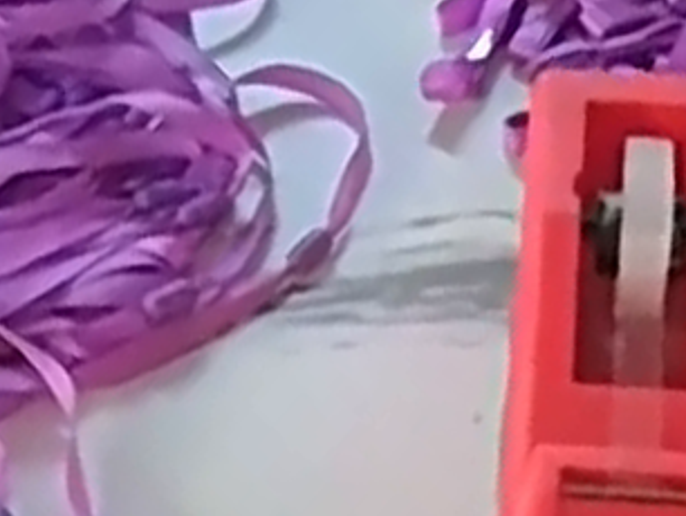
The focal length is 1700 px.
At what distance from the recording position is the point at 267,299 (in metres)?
0.505

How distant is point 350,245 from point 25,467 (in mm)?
122

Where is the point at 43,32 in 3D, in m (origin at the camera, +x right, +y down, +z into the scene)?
(-0.100, -0.075, 0.565)

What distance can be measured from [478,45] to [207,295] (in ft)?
0.470

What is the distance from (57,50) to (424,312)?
162mm

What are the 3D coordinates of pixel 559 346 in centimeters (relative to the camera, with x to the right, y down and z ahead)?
(5.1, 2.1, 40.9)

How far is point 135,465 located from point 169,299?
0.051m

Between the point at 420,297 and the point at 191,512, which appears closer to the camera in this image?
the point at 191,512

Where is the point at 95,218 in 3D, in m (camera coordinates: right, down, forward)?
(-0.074, -0.012, 0.506)

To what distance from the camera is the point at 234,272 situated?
0.506 m

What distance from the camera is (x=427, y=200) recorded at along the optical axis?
531 millimetres

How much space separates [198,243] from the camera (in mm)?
512

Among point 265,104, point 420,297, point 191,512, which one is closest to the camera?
point 191,512

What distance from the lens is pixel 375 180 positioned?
532 millimetres

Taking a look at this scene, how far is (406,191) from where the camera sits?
21.00 inches

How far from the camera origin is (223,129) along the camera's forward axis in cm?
53.6

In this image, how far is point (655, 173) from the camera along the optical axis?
411 mm

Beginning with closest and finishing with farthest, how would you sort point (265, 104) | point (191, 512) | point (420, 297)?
point (191, 512)
point (420, 297)
point (265, 104)

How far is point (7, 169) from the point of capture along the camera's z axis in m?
0.515

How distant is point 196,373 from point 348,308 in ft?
0.159

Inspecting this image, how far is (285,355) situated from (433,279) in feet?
0.171
